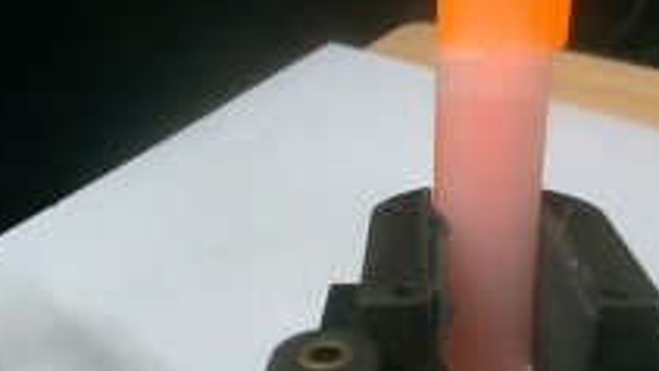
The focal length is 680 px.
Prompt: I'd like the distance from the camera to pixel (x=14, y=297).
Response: About 15.3 inches

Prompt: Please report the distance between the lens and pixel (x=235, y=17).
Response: About 42.8 inches

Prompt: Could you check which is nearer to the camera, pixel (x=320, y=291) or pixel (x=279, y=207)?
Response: Pixel (x=320, y=291)

